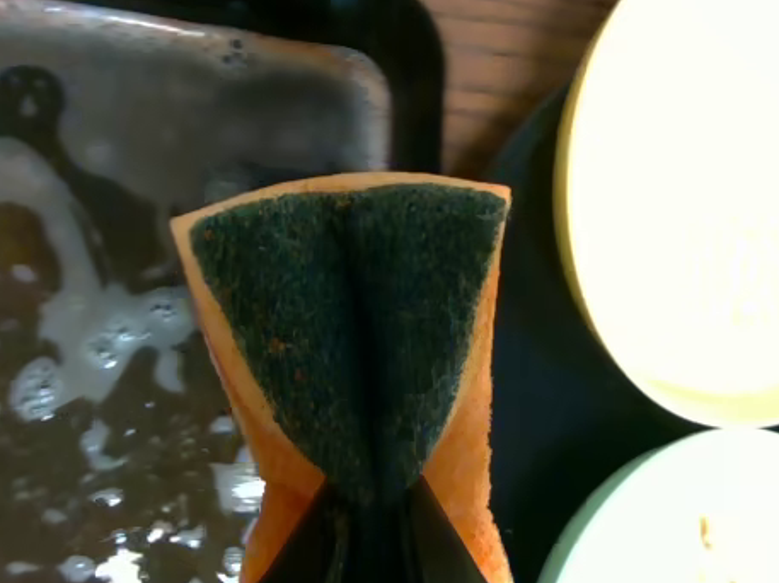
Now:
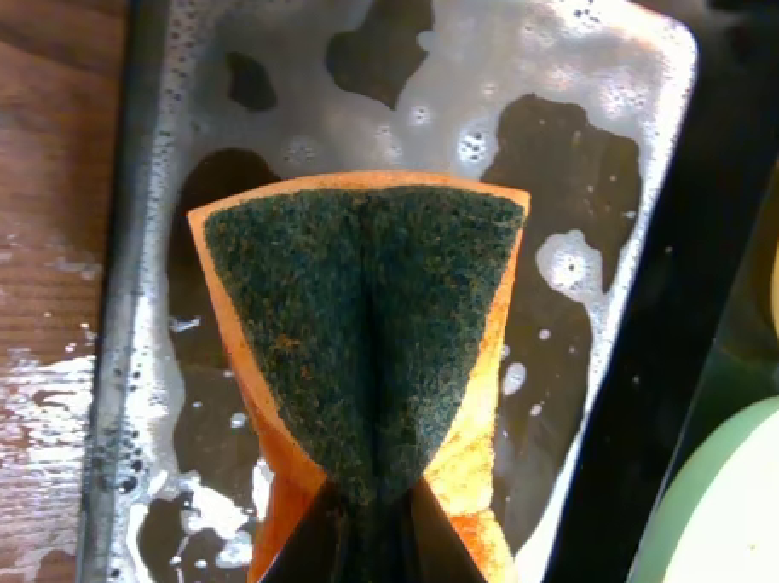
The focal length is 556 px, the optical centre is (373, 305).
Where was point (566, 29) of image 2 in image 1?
[222, 78]
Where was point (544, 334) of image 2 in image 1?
hidden
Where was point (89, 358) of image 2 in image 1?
out of view
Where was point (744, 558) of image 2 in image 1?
out of view
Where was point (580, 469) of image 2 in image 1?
hidden
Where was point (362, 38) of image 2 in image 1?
out of view
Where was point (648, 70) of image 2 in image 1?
[336, 101]
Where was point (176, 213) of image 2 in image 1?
out of view
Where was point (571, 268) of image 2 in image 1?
hidden
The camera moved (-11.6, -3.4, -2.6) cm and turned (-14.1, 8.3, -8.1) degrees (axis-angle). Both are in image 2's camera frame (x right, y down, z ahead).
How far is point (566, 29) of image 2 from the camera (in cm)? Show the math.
In image 1: (222, 78)
Lens distortion: small
Without the rotation = (222, 78) rotated by (14.1, -8.3, 8.1) degrees = (152, -153)
Shift in x = 152 - 566 = -414 px
Pixels from centre = 152 - 373 = -221 px
Depth = (focal length · move right - pixels from centre · move ahead) / shift = (556 · (-11.6) - (-221) · (-2.6)) / (-414) = (-6449.6 - 574.6) / (-414) = -7024.2 / (-414) = 17.0 cm
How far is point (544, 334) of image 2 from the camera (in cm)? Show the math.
In image 1: hidden, so can't triangulate
Depth ≈ 20.0 cm
